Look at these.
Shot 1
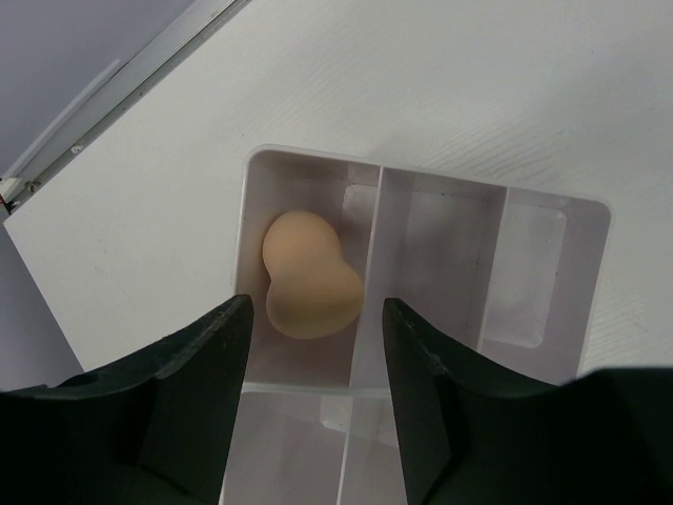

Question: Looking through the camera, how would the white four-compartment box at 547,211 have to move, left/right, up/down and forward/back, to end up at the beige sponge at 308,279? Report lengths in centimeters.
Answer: 13.8 cm to the left, then 3.7 cm down, then 8.3 cm back.

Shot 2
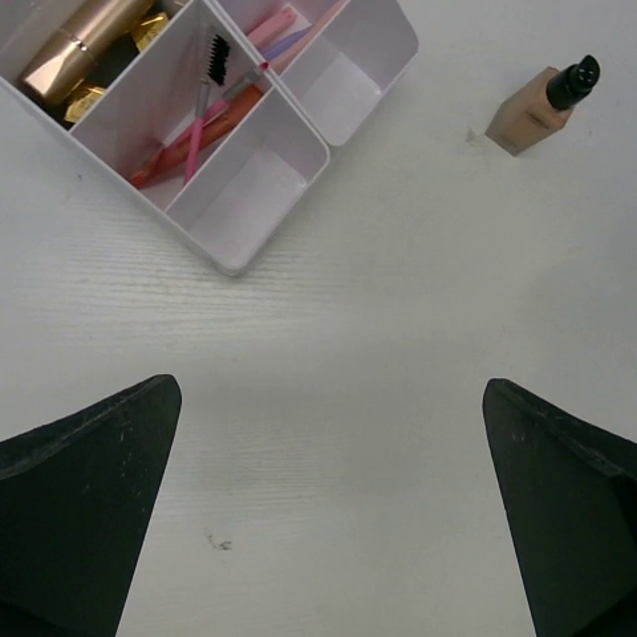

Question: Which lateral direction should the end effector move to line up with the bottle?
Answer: Right.

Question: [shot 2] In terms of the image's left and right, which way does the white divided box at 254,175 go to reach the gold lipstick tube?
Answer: Left.

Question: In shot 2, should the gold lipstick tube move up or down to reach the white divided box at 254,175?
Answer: Down.

